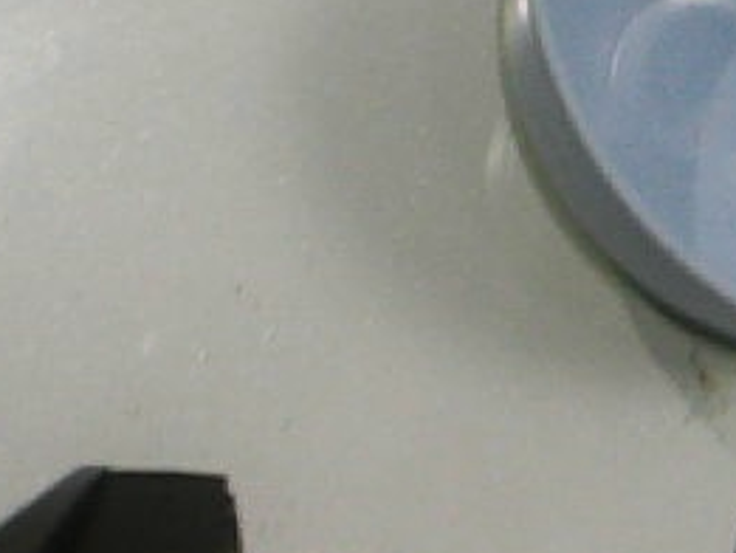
The camera's distance to pixel (311, 472) comes out to 304 millimetres.
The distance between the lens and pixel (452, 512) is 301 millimetres.
In camera coordinates, pixel (153, 404) has a depth of 309 millimetres.
The camera sees pixel (644, 433) at a depth of 302 millimetres.
